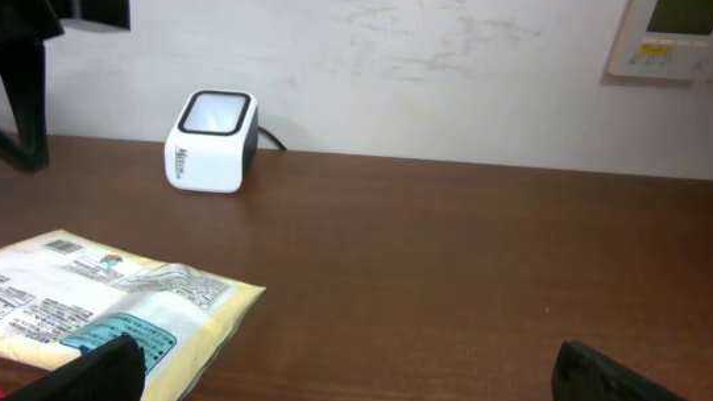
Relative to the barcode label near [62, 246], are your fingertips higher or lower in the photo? lower
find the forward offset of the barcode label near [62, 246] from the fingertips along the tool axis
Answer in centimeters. 22.5
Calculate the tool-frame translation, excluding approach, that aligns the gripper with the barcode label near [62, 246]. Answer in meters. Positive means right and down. [-0.232, 0.103]
